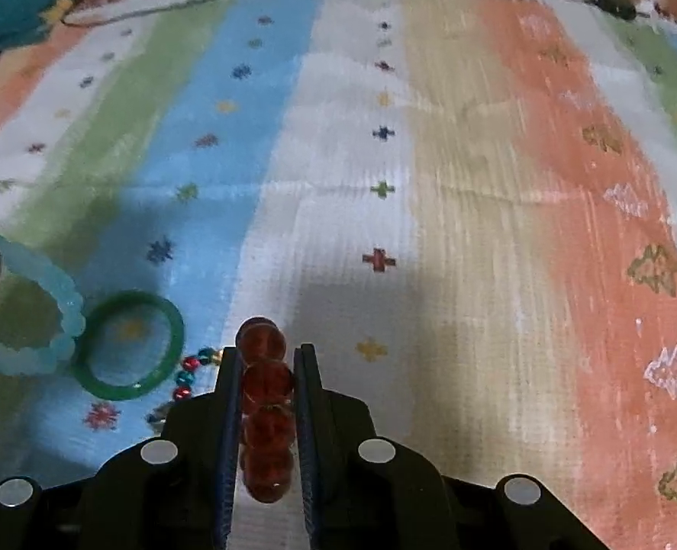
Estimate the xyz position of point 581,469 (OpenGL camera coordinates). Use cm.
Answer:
(12.5, -9.8, -20.0)

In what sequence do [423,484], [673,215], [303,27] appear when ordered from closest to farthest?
[423,484], [673,215], [303,27]

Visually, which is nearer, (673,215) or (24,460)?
(24,460)

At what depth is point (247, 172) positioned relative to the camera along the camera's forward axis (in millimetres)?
334

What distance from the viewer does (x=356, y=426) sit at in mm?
94

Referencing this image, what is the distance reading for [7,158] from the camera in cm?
37.0

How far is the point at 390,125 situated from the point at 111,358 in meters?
0.263

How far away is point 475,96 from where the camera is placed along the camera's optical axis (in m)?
0.380

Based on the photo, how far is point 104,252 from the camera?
0.975 ft

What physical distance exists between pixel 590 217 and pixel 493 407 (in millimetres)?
157

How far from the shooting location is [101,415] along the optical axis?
0.228 metres

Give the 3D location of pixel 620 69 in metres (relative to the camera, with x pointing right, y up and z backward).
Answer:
(0.321, 0.217, -0.415)

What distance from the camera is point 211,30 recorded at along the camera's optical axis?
490 millimetres

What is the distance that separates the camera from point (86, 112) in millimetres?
406

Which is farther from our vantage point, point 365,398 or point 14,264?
point 365,398

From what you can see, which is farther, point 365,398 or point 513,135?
point 513,135

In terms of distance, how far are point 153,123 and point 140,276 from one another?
0.573 ft

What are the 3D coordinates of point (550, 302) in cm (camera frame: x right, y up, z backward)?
(12.5, -1.7, -25.5)

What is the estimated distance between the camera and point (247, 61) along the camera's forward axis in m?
0.439

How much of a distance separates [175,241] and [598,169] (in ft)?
1.039

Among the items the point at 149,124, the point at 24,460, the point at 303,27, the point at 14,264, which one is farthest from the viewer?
the point at 303,27

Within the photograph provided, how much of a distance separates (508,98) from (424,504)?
386 millimetres

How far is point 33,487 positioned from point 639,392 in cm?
27.6
